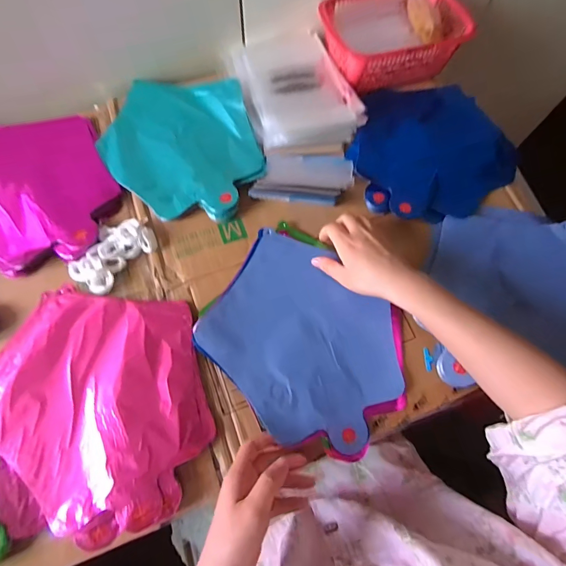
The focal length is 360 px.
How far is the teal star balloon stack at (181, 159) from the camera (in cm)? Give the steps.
Endpoints: (98, 151), (263, 151)
Real size: about 23.0 cm
Size in the image = 263 - 98 = 165 px
Distance from the camera = focal length * real size / size in the image = 360 * 23.0 / 165 = 50.2 cm
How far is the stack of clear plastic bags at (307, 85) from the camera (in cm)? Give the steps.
Endpoints: (281, 34), (320, 147)
Real size: about 17.9 cm
Size in the image = sqrt((320 - 281)^2 + (147 - 34)^2) = 120 px
Distance from the camera = focal length * real size / size in the image = 360 * 17.9 / 120 = 53.7 cm
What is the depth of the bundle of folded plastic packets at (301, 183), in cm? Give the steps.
Endpoints: (259, 179), (351, 186)
Real size: about 12.8 cm
Size in the image = sqrt((351 - 259)^2 + (186 - 179)^2) = 92 px
Distance from the camera = focal length * real size / size in the image = 360 * 12.8 / 92 = 50.1 cm
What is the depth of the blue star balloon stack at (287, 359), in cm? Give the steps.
Endpoints: (244, 260), (406, 404)
Real size: about 25.8 cm
Size in the image = sqrt((406 - 244)^2 + (404 - 260)^2) = 217 px
Distance from the camera = focal length * real size / size in the image = 360 * 25.8 / 217 = 42.8 cm
